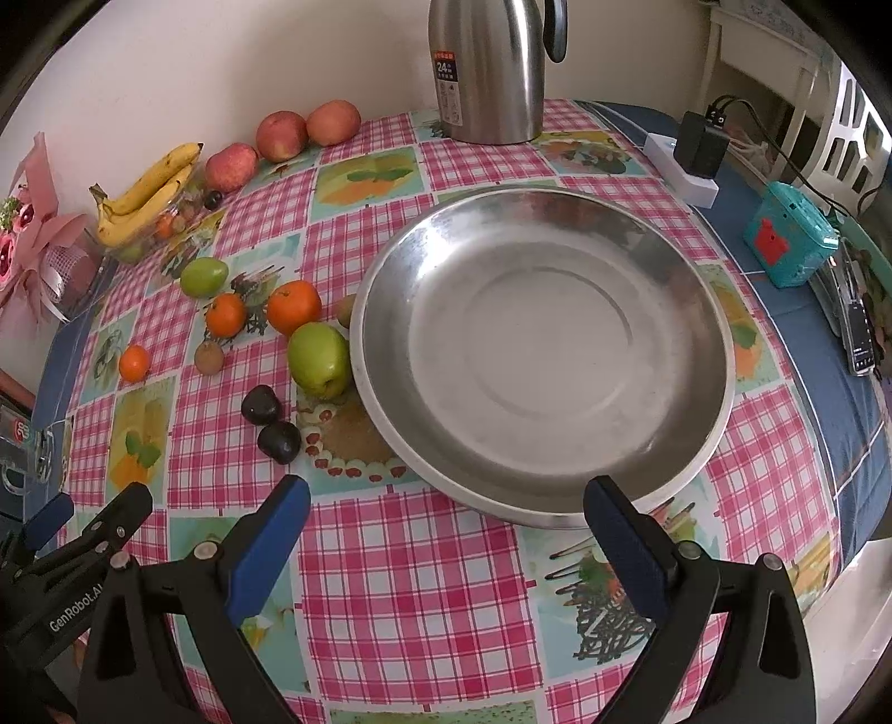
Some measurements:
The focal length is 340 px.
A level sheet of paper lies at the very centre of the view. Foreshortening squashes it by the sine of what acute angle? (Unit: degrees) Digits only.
61
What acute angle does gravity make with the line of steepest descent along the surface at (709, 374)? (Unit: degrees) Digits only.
30
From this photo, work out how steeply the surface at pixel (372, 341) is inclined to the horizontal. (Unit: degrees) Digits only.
58
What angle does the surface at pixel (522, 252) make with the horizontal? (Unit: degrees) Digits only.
7
